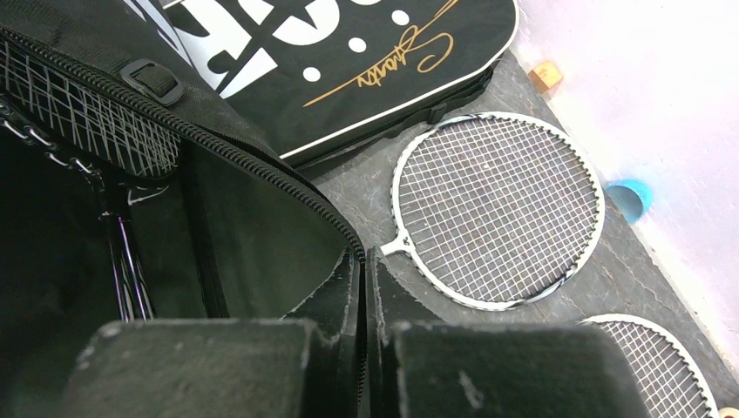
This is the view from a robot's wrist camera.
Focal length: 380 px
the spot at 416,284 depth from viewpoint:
12.9 inches
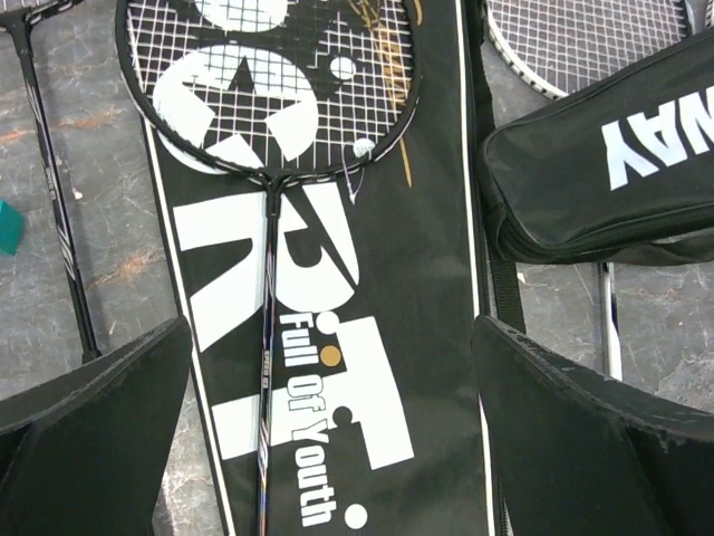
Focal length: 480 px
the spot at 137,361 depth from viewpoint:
4.2 inches
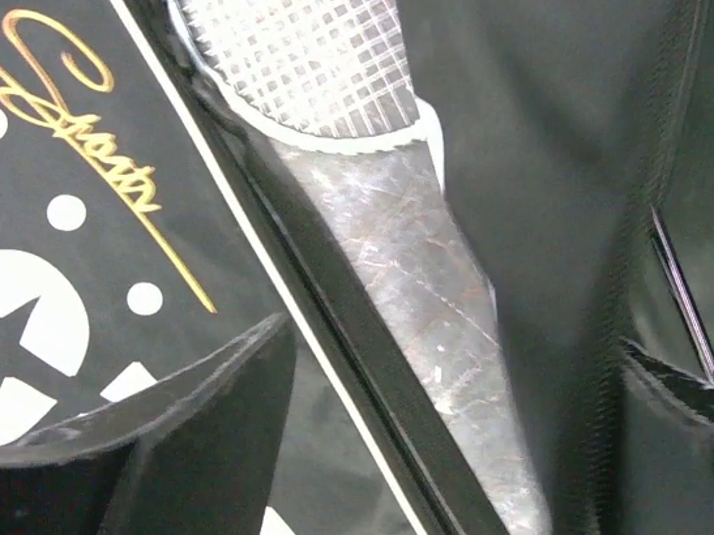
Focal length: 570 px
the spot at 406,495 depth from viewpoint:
10.7 inches
